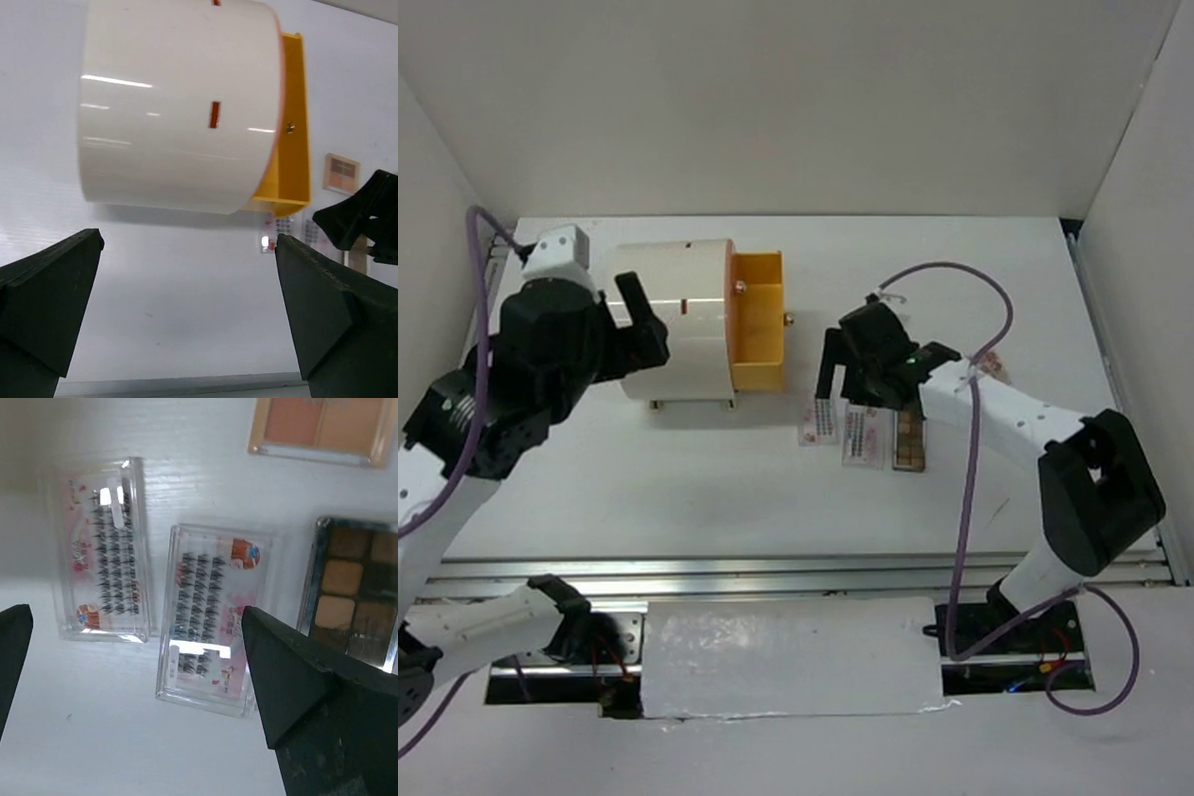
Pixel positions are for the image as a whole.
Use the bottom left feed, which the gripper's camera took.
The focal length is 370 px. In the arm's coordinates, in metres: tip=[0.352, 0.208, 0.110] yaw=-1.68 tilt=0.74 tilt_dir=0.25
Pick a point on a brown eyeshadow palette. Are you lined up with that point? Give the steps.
Brown eyeshadow palette: at (358, 590)
Going straight down, the gripper lands at: (184, 573)
Offset right in the picture ≈ 0.099 m
Offset up in the picture ≈ -0.004 m
Picture right, in the arm's axes = (cos(yaw), sin(yaw)) = (cos(-1.68), sin(-1.68)) = (-0.109, -0.994)
Picture up, in the arm's axes = (-sin(yaw), cos(yaw)) = (0.994, -0.109)
Move = offset right × picture right + offset up × picture up = 0.099 × (-0.109, -0.994) + (-0.004) × (0.994, -0.109) = (-0.015, -0.098) m
Goal = tip + move = (0.352, 0.208) + (-0.015, -0.098) = (0.337, 0.110) m
Length of the move = √((-0.015)² + (-0.098)²) = 0.099 m
Lined up (within 0.02 m)? 0.099 ≥ 0.02, so no
